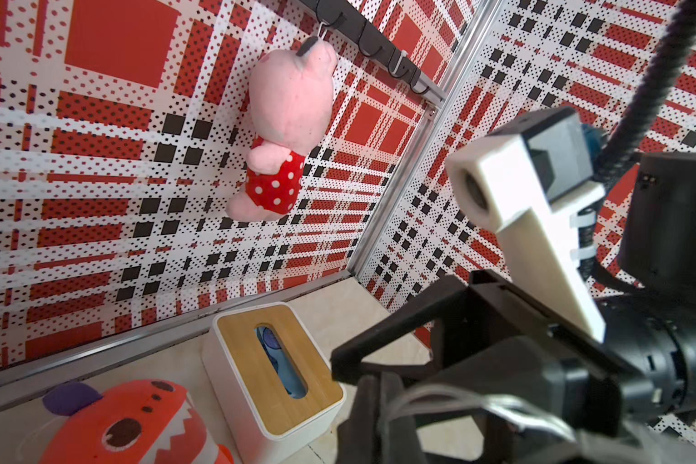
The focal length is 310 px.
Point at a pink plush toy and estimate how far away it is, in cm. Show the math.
Pixel: (292, 79)
Edges: (253, 124), (322, 136)
Span in the image = sqrt((322 - 253)**2 + (136 - 124)**2) = 70 px
Actual span ~ 7.3 cm
Distance from the camera = focal length * actual span / span in the image = 310 * 7.3 / 70 = 32.3 cm
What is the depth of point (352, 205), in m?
0.706
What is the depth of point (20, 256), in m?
0.298
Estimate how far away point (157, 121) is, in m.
0.316
